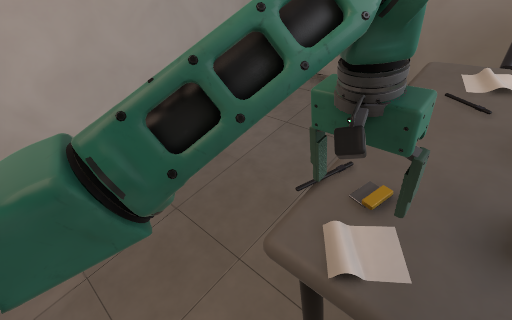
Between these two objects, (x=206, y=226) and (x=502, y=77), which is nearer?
(x=502, y=77)

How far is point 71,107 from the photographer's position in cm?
160.0

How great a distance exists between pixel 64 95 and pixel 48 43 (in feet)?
0.914

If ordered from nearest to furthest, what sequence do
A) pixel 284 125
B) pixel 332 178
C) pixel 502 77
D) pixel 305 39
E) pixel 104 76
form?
pixel 305 39 < pixel 332 178 < pixel 502 77 < pixel 104 76 < pixel 284 125

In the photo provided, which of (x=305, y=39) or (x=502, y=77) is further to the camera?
(x=502, y=77)

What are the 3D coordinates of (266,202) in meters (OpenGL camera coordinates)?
(0.061, -0.246, -1.545)

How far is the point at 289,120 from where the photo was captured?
2.191 m

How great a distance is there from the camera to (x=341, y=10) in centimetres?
17.7

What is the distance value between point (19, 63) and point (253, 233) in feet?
4.877

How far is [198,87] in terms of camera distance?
0.168 metres

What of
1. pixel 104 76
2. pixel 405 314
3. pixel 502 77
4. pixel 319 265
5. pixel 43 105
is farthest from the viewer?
pixel 104 76

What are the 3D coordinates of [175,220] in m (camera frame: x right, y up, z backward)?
(-0.467, -0.351, -1.547)

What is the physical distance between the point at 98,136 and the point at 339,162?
1.792 ft

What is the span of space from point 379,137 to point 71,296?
62.22 inches

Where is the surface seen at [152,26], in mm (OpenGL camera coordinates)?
(-691, 891, -1782)

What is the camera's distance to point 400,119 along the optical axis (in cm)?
24.0

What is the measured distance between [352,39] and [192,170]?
0.133 m

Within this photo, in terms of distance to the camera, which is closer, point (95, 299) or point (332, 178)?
point (332, 178)

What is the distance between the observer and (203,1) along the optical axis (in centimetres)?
198.6

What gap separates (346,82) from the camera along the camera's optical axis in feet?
0.815

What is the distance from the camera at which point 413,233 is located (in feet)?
1.482

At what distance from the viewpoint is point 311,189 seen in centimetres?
56.9

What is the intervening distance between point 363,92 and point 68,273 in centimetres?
26.1
